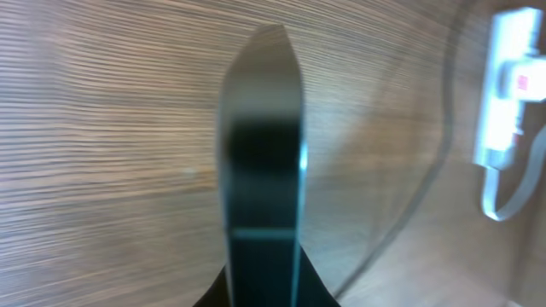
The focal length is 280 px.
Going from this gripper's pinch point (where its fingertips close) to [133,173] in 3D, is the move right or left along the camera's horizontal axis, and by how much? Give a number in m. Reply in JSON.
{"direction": "left", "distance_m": 0.080}

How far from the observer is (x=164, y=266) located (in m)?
0.181

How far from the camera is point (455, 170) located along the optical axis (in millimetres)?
364

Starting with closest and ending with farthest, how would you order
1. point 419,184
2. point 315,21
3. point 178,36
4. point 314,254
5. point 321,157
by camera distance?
1. point 178,36
2. point 315,21
3. point 321,157
4. point 314,254
5. point 419,184

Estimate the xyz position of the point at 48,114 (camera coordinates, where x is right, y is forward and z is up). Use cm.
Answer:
(-10.9, 13.3, 1.9)

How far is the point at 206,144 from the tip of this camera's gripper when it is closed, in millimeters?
101

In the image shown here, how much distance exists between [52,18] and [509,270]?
0.850 m

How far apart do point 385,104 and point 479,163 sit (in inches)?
9.66

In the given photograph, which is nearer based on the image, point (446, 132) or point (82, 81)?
point (82, 81)

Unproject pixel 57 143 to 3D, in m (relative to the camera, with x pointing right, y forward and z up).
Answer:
(-0.108, 0.137, 0.005)

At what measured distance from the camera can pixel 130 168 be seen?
157mm

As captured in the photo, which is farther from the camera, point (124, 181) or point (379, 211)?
point (379, 211)

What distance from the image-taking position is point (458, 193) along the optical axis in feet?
1.259

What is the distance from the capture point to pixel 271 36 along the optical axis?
185 millimetres

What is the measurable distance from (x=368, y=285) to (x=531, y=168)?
455 millimetres

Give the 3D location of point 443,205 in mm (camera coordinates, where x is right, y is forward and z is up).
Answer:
(227, 367, -68)

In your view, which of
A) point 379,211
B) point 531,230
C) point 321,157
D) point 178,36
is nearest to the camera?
point 178,36

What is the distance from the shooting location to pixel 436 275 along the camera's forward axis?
0.409m

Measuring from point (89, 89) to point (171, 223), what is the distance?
9.0 cm

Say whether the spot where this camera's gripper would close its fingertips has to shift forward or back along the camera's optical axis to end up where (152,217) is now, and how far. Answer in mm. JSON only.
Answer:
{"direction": "forward", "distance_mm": 74}

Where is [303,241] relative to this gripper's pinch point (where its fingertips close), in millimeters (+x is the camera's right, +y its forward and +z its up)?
(27, 148, -43)

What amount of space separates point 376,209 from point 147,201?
0.223 meters

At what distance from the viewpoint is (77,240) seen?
0.150 m

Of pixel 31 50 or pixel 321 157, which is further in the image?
pixel 321 157

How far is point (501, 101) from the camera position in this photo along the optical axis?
0.357m

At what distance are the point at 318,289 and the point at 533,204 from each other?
75.7cm

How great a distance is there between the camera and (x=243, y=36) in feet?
0.574
